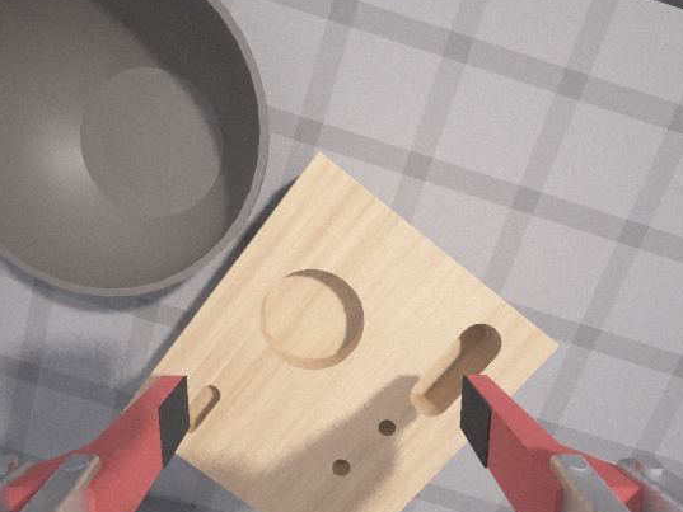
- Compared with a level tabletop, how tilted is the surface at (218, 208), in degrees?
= 46
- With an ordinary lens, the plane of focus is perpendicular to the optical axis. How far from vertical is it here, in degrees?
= 82
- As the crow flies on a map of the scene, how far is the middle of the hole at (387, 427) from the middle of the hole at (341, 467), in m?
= 0.027
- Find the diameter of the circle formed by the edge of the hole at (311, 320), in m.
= 0.041
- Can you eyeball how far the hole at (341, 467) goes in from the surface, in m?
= 0.007
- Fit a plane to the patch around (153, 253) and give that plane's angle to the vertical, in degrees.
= 35
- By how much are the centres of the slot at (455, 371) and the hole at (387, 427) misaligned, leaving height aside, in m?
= 0.036
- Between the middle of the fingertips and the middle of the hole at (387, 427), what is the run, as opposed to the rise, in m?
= 0.037
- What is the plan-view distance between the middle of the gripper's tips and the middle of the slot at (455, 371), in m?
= 0.051
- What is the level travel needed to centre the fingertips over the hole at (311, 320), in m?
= 0.019
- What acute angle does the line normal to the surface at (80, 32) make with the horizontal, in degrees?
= 41
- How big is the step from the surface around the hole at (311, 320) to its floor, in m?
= 0.011
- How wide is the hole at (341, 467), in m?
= 0.008
